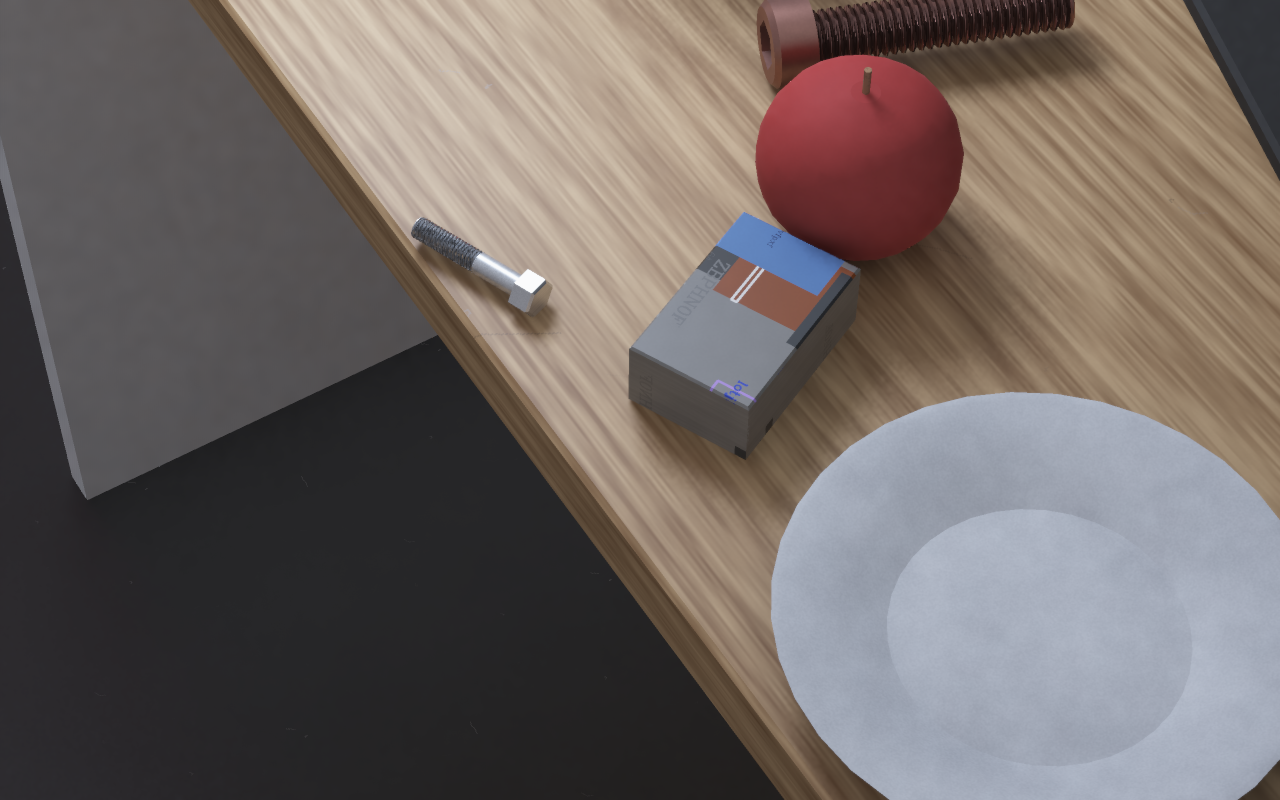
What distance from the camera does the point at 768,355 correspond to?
36.64 inches

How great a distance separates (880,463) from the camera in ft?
3.022

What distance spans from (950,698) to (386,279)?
2.951 feet

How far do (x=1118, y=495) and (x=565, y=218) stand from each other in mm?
210

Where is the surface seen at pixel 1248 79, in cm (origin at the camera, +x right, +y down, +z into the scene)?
(21.0, -11.1, 102.9)

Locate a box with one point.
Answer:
[743, 334]

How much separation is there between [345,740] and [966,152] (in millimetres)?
721

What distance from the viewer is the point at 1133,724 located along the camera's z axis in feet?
2.880

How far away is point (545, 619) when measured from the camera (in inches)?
66.09

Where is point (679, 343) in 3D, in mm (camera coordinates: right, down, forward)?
(12, -18, 933)

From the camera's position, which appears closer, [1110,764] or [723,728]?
[1110,764]

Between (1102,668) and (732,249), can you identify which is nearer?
(1102,668)

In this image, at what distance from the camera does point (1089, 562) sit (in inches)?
35.94

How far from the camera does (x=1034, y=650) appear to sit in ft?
2.930

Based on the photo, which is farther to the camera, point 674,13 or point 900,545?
point 674,13

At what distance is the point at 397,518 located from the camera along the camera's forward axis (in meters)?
1.720

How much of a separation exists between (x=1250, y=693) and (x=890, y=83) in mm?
227

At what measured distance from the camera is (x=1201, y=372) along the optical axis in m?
0.963
